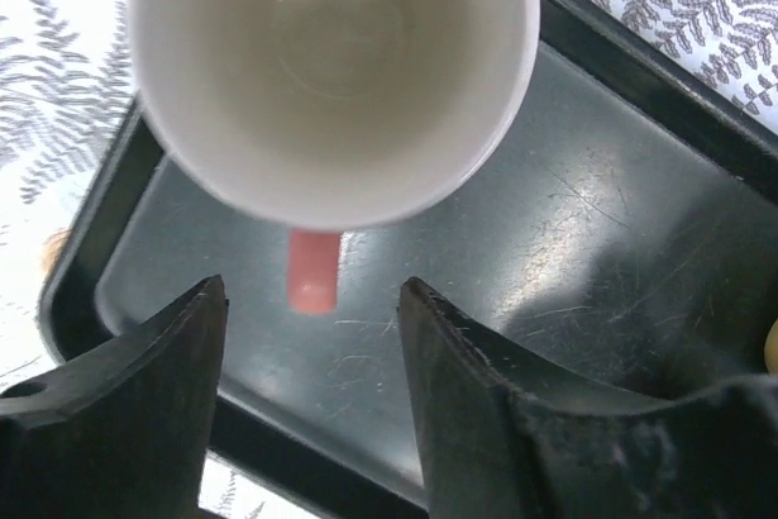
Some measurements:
Using a heat-style depth colormap where near is light and far is dark, would the mug @ <337, 25> or the pink handle @ <314, 246> be the lighter patch? Answer the mug @ <337, 25> or the pink handle @ <314, 246>.
the pink handle
With image rows numbered from the top starting at zero, is the row number of the pink handle @ <314, 246> larger than that of the mug @ <337, 25>?
yes
If the camera's far clipping plane were pulled steadily inward, which of the mug @ <337, 25> or the pink handle @ <314, 246> would get clipped first?
the mug
